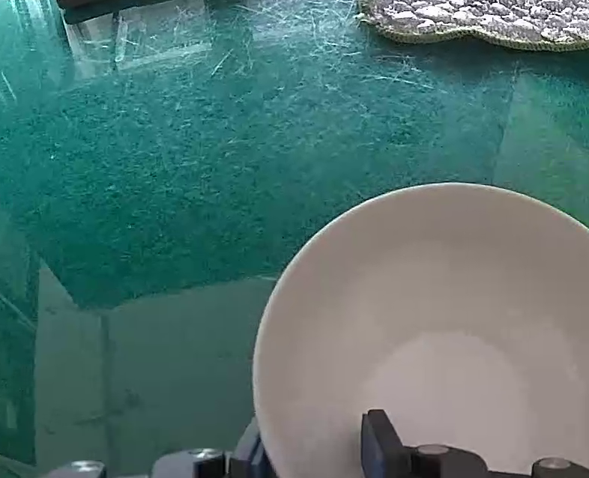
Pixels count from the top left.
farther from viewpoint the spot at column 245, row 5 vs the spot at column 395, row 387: The spot at column 245, row 5
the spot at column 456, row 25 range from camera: 274 millimetres
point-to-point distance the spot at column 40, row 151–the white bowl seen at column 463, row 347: 221 millimetres
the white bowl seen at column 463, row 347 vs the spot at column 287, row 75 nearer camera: The white bowl seen at column 463, row 347
